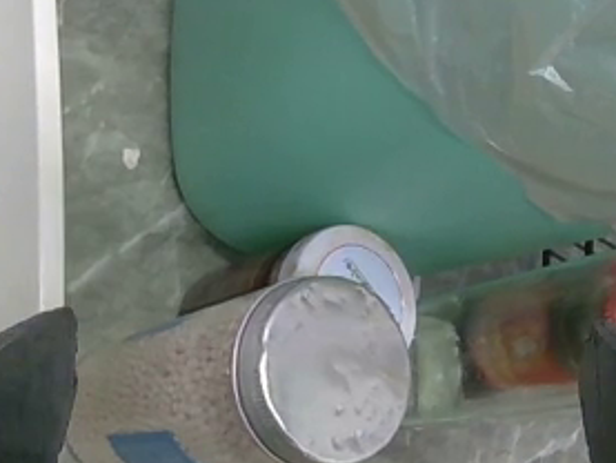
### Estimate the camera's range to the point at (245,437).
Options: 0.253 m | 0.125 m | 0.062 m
0.253 m

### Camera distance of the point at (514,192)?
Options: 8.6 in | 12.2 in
12.2 in

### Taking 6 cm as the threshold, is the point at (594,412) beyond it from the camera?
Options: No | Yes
Yes

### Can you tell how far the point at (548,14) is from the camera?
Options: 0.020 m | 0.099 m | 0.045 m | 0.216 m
0.216 m

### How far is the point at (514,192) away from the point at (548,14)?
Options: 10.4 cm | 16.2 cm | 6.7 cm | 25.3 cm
10.4 cm

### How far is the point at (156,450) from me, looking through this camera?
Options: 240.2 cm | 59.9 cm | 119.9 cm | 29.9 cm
29.9 cm

